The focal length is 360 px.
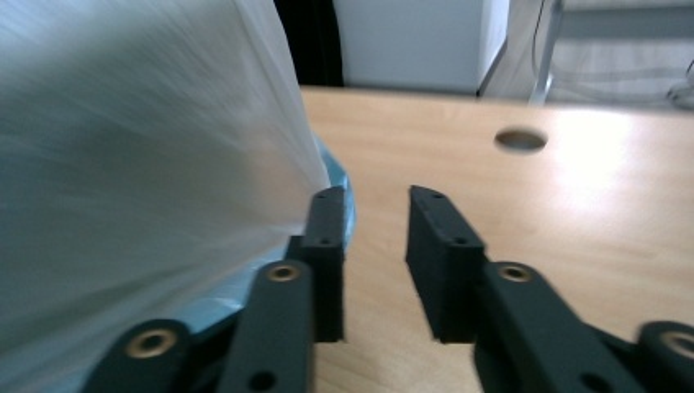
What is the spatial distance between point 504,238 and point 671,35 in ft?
5.470

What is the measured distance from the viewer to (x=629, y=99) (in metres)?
1.547

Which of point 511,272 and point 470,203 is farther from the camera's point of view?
point 470,203

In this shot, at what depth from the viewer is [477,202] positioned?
30.2cm

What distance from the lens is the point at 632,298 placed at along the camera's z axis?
0.215 metres

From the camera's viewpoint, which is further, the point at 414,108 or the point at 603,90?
the point at 603,90

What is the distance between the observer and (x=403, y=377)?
20.1 cm

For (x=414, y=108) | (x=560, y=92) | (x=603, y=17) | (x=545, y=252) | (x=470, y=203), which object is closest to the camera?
(x=545, y=252)

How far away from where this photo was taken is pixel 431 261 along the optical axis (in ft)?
0.264

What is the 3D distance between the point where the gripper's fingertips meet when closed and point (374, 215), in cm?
19.8

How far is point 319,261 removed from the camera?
0.077 metres

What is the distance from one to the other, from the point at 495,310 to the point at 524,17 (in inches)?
123.64

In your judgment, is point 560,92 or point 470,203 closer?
point 470,203

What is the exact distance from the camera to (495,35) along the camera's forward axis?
72.23 inches

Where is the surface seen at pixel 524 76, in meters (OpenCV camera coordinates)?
(0.934, -0.628, 1.854)

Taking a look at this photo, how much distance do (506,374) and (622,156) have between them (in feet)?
1.147

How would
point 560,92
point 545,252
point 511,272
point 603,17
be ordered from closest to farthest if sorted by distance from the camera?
point 511,272 → point 545,252 → point 603,17 → point 560,92

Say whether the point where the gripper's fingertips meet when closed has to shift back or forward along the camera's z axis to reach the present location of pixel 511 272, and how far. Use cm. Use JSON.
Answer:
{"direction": "back", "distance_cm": 4.3}

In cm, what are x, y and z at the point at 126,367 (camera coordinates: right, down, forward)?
(-3.2, 2.5, 5.2)

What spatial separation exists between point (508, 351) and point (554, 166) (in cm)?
31.9

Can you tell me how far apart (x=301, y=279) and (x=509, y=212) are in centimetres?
26.2

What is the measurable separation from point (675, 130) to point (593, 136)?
0.072 metres

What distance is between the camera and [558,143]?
0.351m

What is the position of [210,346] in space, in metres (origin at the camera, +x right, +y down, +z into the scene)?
(-0.024, 0.026, 0.062)

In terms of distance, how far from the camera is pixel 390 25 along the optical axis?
1.669m

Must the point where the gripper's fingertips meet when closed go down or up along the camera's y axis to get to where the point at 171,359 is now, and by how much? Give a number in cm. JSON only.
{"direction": "down", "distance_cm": 1.8}

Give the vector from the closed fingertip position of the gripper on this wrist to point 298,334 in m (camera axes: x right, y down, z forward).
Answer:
(-0.016, 0.015, -0.057)
